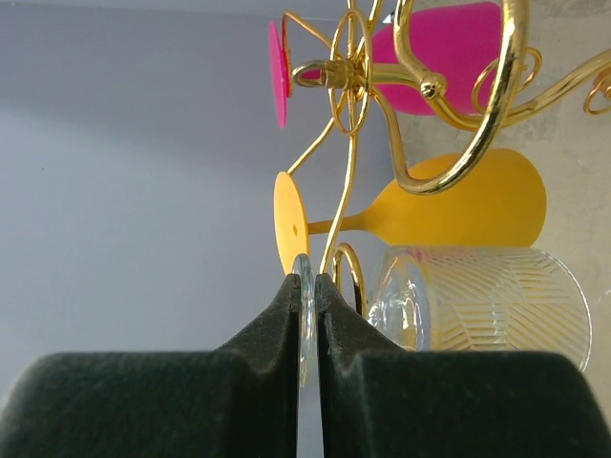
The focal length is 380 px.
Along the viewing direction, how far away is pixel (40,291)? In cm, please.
72.6 centimetres.

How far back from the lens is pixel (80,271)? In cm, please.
73.7 centimetres.

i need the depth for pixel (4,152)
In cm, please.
68.4 centimetres.

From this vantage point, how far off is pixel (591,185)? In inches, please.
15.5 inches.

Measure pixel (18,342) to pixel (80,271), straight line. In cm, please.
18.2 centimetres.

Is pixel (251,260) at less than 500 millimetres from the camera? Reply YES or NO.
NO.

